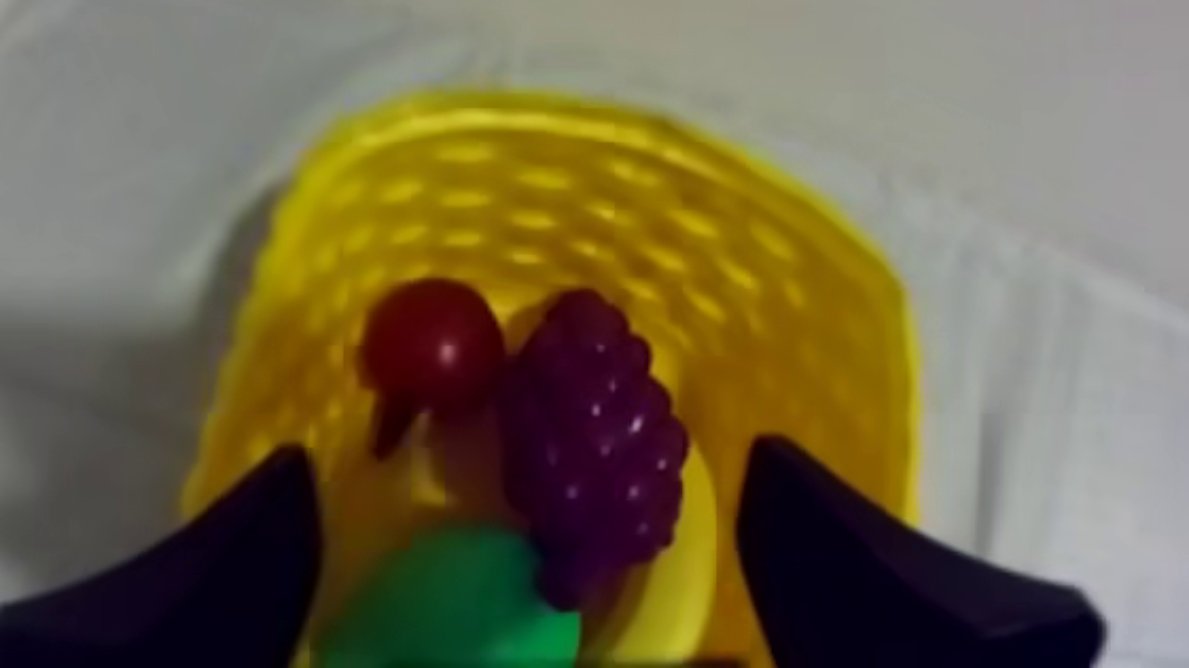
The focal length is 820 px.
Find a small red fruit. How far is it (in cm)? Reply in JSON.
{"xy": [431, 342], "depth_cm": 28.6}
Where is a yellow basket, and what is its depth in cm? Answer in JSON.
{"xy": [501, 189], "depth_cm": 28.7}
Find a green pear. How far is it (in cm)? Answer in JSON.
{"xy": [448, 601], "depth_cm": 23.4}
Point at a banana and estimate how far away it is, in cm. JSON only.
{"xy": [687, 558], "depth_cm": 27.8}
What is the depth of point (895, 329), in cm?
24.6
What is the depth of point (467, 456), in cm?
30.0
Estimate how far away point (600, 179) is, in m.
0.286
